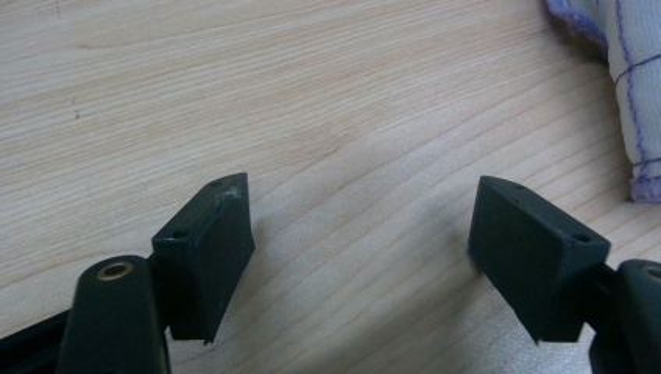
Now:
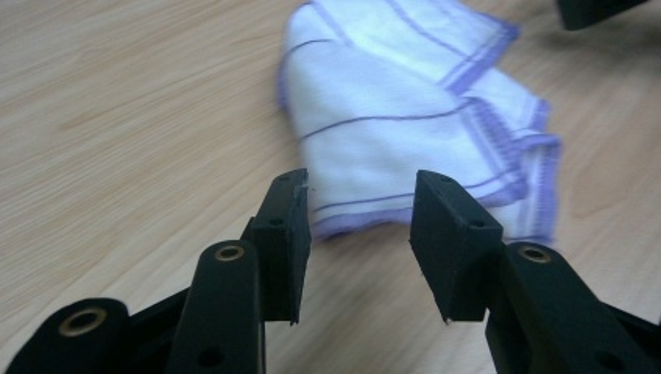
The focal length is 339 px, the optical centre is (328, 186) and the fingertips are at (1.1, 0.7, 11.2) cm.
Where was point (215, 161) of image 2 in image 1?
[468, 71]
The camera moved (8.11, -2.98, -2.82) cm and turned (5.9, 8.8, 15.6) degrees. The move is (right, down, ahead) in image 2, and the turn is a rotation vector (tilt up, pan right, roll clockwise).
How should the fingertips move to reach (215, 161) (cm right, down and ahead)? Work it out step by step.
Same point in image 1: (468, 71)
Lens distortion: small
With the camera's turn undone = (468, 71) rotated by (-5.9, -8.8, -15.6) degrees = (379, 88)
Shift in x = 379 − 215 = 164 px
Pixels from centre = 379 − 328 = 51 px
Depth = (focal length × move right − pixels from centre × move ahead) / shift = (339 × 8.11 − 51 × (-2.82)) / 164 = (2749.29 − (-143.82)) / 164 = 2893.11 / 164 = 17.6 cm
Right of the camera = (x − centre x) × depth / focal length = (215 − 328) × 17.6 / 339 = -5.9 cm
Down from the camera = (y − centre y) × depth / focal length = (161 − 186) × 17.6 / 339 = -1.3 cm
Offset = (right, down, depth) − fingertips = (-5.9, -1.3, 17.6) − (1.1, 0.7, 11.2) = (-7.0, -2.0, 6.4) cm
Between the fingers? no
